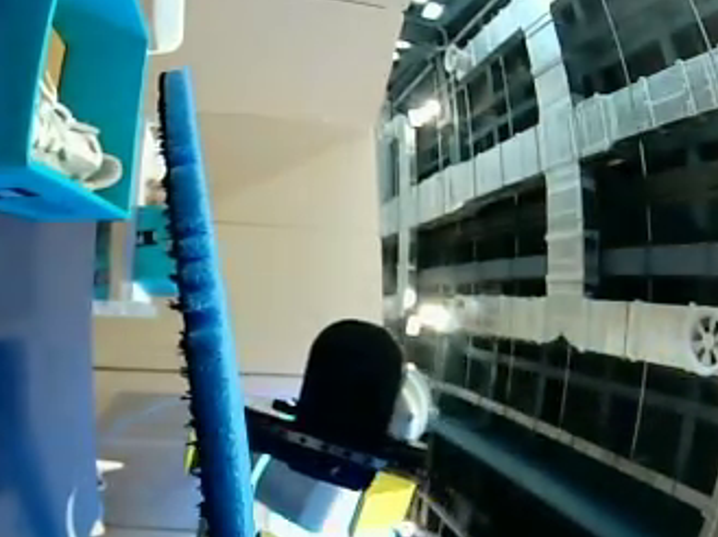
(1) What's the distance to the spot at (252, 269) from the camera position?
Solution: 2393 millimeters.
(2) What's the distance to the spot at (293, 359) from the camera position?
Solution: 2378 millimeters.
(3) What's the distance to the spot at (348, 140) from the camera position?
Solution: 2715 millimeters.
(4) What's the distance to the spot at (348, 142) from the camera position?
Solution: 2712 millimeters.
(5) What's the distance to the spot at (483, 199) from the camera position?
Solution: 6040 millimeters.
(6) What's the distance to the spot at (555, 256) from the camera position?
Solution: 4849 millimeters.
